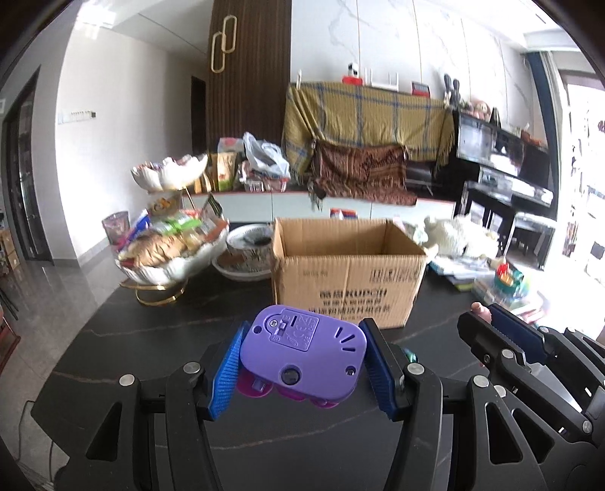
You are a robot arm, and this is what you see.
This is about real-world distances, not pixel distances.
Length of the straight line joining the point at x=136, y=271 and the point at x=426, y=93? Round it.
198 centimetres
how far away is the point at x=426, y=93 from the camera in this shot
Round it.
122 centimetres
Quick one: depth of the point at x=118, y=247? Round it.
40 centimetres
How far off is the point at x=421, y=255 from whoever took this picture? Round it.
32 centimetres
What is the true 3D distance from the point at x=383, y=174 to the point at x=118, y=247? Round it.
164 centimetres
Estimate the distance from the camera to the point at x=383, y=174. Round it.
155 centimetres
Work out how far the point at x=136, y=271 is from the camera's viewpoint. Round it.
35 centimetres
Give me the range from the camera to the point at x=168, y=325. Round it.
38 centimetres
